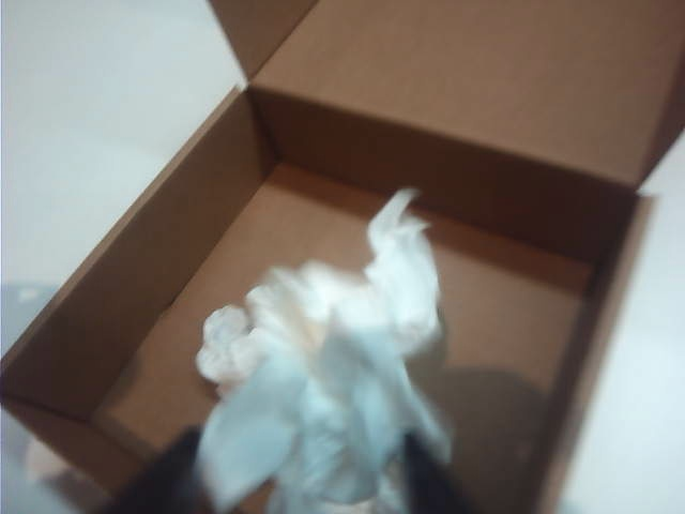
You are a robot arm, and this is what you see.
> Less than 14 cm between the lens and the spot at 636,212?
Nope
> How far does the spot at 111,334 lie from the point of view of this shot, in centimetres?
It's roughly 24.1 cm from the lens.
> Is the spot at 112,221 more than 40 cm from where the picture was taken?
Nope
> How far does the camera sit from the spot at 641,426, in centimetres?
About 19.3 cm from the camera.
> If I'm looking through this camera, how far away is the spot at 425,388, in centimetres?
About 21.8 cm.
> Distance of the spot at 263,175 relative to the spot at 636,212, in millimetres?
Around 201 mm, point to point.
